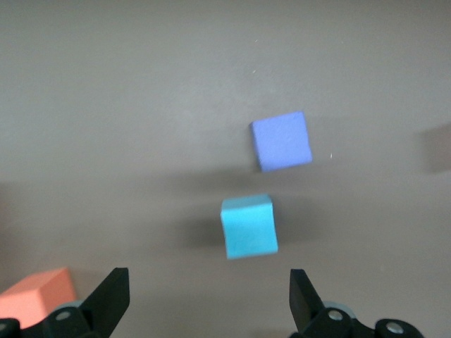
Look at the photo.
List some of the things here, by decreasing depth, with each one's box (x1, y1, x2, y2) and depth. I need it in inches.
- orange cube: [0, 268, 75, 328]; 13.3 in
- blue cube: [221, 194, 278, 259]; 12.7 in
- blue cube: [251, 112, 312, 172]; 12.1 in

